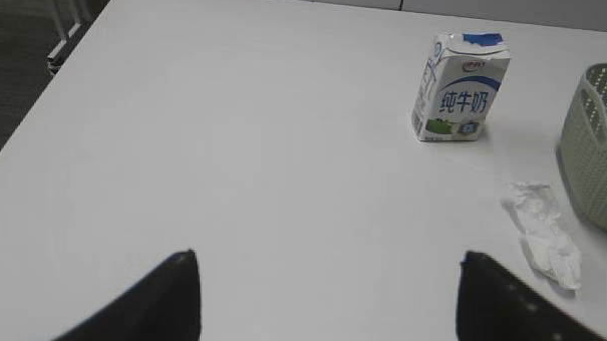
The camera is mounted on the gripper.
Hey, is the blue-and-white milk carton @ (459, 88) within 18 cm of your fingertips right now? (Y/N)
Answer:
N
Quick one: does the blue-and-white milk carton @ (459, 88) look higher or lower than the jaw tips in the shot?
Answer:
higher
